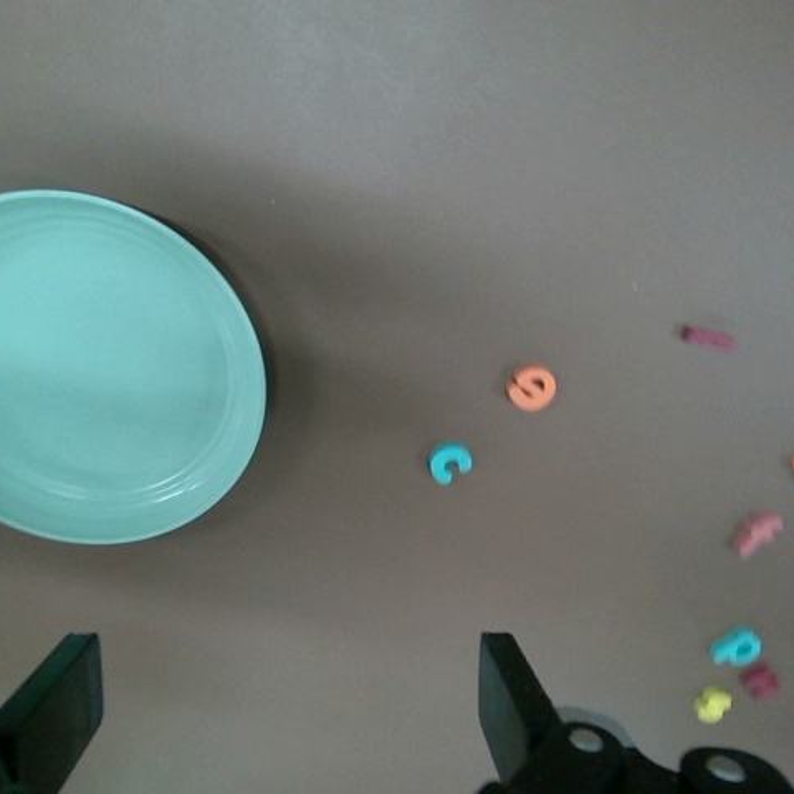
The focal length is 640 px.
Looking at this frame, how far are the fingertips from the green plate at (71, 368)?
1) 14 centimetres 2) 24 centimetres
2) 24 centimetres
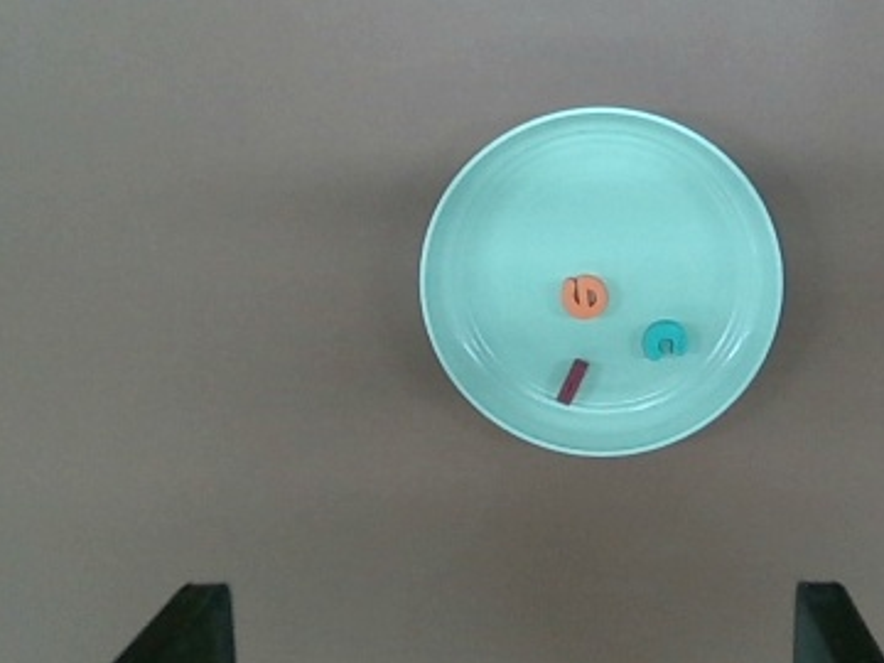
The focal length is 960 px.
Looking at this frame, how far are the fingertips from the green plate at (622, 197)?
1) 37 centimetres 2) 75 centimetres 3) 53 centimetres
1) 37 centimetres
